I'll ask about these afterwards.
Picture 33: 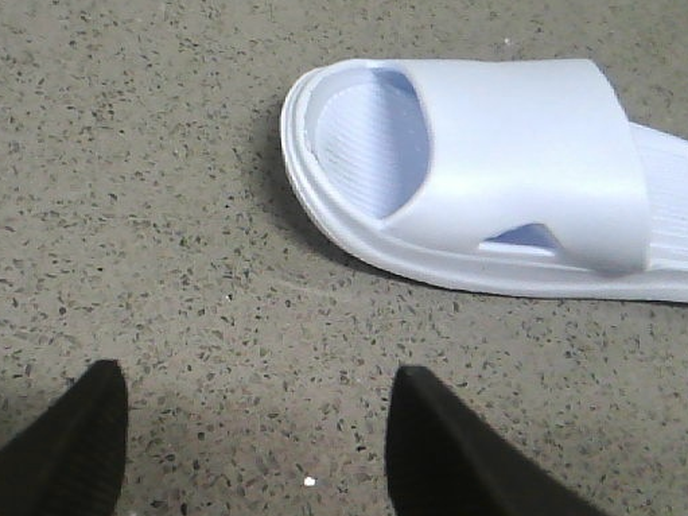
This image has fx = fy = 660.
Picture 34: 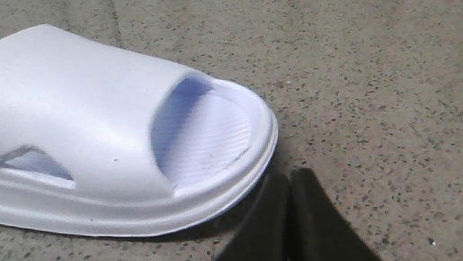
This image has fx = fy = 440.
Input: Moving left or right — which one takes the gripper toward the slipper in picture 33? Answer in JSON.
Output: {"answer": "right"}
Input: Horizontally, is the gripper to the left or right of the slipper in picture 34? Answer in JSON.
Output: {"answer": "right"}
